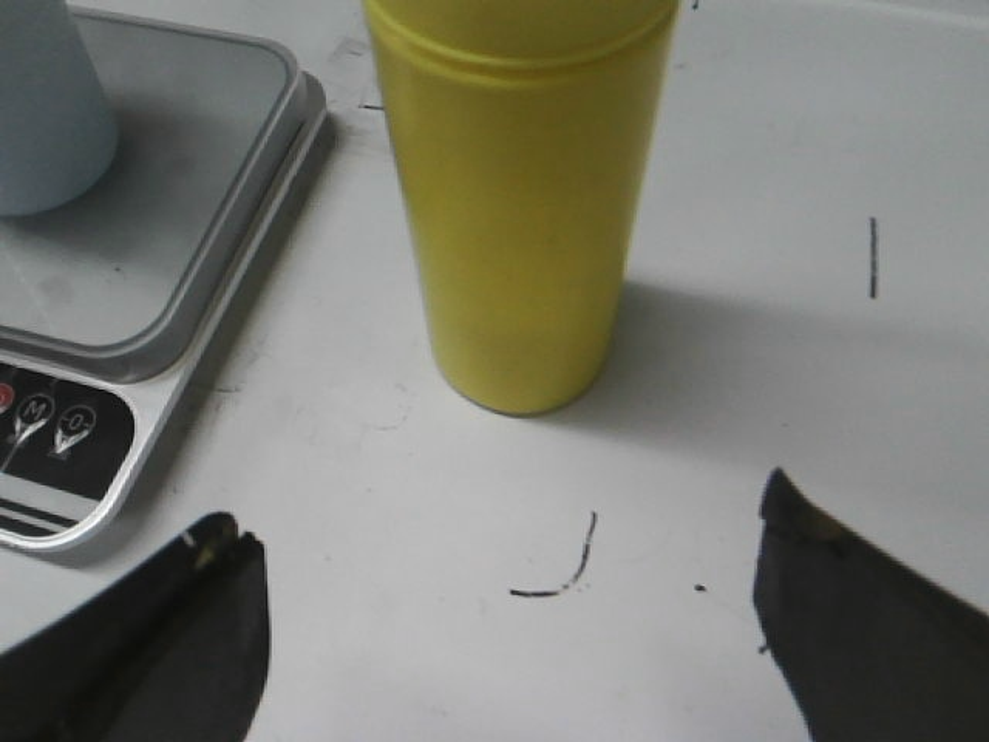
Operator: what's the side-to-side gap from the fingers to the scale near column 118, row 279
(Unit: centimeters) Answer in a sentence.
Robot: The lateral shift required before the jaws line up with the scale near column 118, row 279 is 12.3 centimeters to the left.
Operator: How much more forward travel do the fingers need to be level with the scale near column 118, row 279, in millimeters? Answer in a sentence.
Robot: The approach-axis offset between the TCP and the scale near column 118, row 279 is 140 millimeters.
